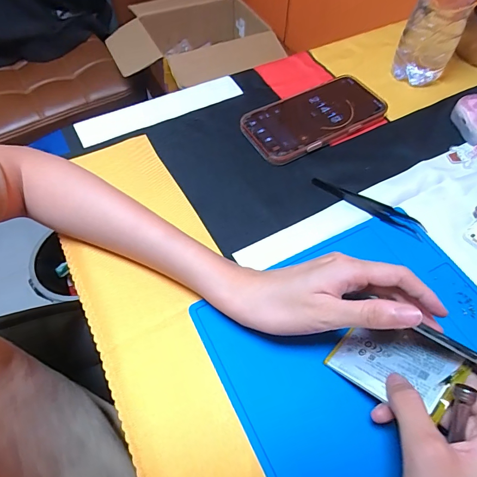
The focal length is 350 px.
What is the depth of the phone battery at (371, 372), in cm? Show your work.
Edges: (342, 338), (452, 398)
True size parallel to the image plane ≈ 8.8 cm
Size in the image = √((452 - 342)² + (398 - 338)²) = 125 px
Depth = focal length · true size / size in the image = 350 · 8.8 / 125 = 24.6 cm
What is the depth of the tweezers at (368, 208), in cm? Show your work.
Edges: (315, 178), (423, 233)
True size parallel to the image plane ≈ 12.0 cm
Size in the image = √((423 - 315)² + (233 - 178)²) = 121 px
Depth = focal length · true size / size in the image = 350 · 12.0 / 121 = 34.7 cm
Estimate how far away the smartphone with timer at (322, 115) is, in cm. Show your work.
Edges: (252, 145), (374, 93)
True size parallel to the image plane ≈ 15.5 cm
Size in the image = √((374 - 252)² + (145 - 93)²) = 133 px
Depth = focal length · true size / size in the image = 350 · 15.5 / 133 = 40.8 cm
